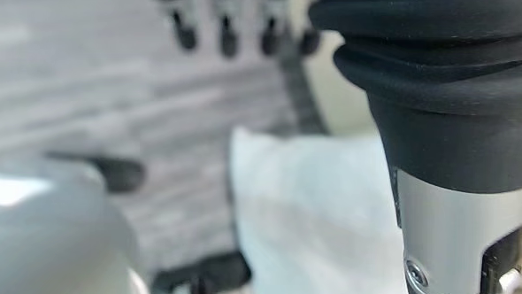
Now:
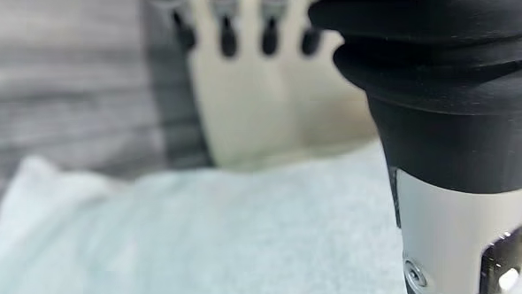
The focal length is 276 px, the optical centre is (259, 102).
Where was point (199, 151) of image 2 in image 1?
[315, 124]
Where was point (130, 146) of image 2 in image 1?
[279, 120]
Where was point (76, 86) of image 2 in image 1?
[249, 89]
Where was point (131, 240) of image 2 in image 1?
[297, 160]
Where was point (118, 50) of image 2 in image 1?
[266, 63]
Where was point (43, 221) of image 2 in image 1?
[255, 155]
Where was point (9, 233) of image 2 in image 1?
[241, 160]
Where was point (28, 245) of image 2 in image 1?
[253, 163]
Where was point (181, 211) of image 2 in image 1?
[315, 150]
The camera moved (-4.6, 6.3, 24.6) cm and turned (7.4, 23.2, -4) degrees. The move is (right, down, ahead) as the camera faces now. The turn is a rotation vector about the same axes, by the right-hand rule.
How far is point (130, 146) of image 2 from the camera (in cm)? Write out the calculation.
Match in image 1: (279, 120)
Lens distortion: small
Corrected for the turn = (279, 120) rotated by (-7.4, -23.2, 4) degrees = (160, 156)
Parallax in x = 160 - 130 = 30 px
Pixels from centre = 160 - 259 = -99 px
Depth = (focal length × move right - pixels from centre × move ahead) / parallax = (276 × (-4.6) - (-99) × 24.6) / 30 = (-1269.6 - (-2435.4)) / 30 = 1165.8 / 30 = 38.9 cm
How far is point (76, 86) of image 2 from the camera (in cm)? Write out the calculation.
Match in image 1: (249, 89)
Lens distortion: small
Corrected for the turn = (249, 89) rotated by (-7.4, -23.2, 4) degrees = (128, 121)
Parallax in x = 128 - 76 = 52 px
Pixels from centre = 128 - 259 = -131 px
Depth = (focal length × move right - pixels from centre × move ahead) / parallax = (276 × (-4.6) - (-131) × 24.6) / 52 = (-1269.6 - (-3222.6)) / 52 = 1953 / 52 = 37.6 cm
